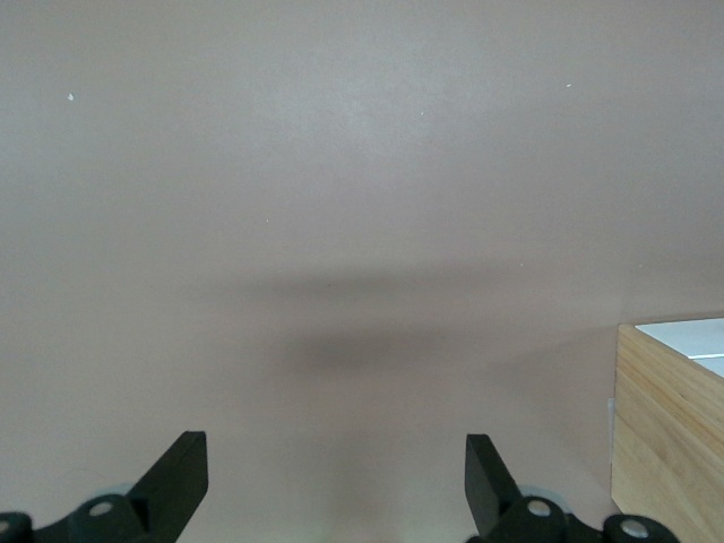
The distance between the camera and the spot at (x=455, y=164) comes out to 51.5 cm.
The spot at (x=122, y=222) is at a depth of 53.6 cm.
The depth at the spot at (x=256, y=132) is 51.1 cm.
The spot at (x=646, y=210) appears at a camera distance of 52.4 cm.
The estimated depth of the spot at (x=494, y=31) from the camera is 48.3 cm.
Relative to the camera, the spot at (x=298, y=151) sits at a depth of 51.4 cm.
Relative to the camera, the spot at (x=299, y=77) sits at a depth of 49.7 cm.
